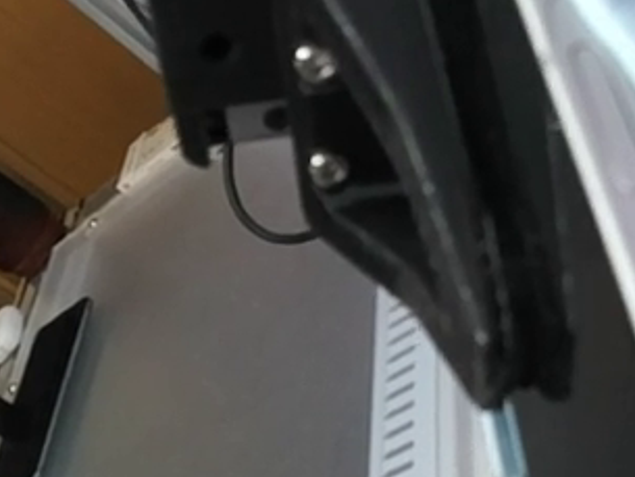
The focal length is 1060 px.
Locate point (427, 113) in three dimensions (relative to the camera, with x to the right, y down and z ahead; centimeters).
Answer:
(1.4, -1.6, 13.2)

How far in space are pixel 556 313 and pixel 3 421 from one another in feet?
2.39

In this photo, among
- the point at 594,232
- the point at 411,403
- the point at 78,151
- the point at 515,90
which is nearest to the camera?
the point at 594,232

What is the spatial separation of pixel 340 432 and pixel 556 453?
0.39 metres

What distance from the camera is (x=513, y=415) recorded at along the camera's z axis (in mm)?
140

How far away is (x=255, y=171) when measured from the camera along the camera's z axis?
745mm

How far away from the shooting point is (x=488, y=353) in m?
0.12

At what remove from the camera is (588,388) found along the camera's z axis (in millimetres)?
101

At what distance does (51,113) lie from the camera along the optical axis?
1.63m

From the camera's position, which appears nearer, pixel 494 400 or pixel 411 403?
pixel 494 400

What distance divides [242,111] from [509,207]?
0.08m

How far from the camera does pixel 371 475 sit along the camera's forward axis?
46.7 centimetres

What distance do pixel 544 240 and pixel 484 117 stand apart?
22mm

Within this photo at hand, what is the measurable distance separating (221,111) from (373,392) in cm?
32.3

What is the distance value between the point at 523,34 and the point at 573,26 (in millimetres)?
15

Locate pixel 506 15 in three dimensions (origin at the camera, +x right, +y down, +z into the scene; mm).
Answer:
(21, -24, 114)

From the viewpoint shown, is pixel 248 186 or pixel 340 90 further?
pixel 248 186

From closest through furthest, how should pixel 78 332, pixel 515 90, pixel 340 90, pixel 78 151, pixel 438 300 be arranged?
pixel 515 90, pixel 438 300, pixel 340 90, pixel 78 332, pixel 78 151

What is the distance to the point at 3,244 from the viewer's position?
96.1 cm

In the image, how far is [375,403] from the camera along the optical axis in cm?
49.5

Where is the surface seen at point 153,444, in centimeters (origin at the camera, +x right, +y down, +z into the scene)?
(-9.8, 12.3, 62.7)

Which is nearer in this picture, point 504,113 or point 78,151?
point 504,113

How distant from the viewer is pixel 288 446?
0.53m
